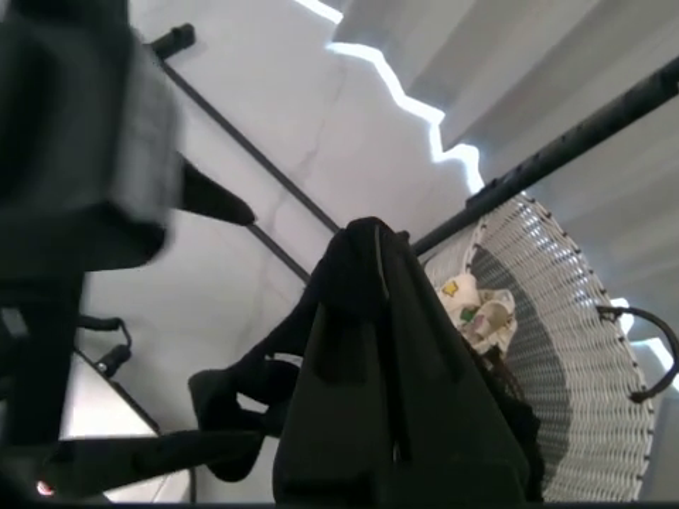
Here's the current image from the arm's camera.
Depth reading at point (630, 167) in centimetres?

111.0

What is the direct line distance between point (674, 156) and point (351, 209) in centimetres?

73.4

Range to point (351, 209) in centimetres?

113.7

Camera distance of point (526, 369) in centimetres?

88.7

From this vantage point, how far off is point (661, 282) in centimetres?

125.5

Estimate how far point (661, 282) lies from point (586, 286) in the physical scene. (in centimetres)

69.7

What is the distance between the camera and point (586, 286) in centimetres?

74.8

is point (480, 218) behind point (674, 156) depth-wise
Yes or no?

no

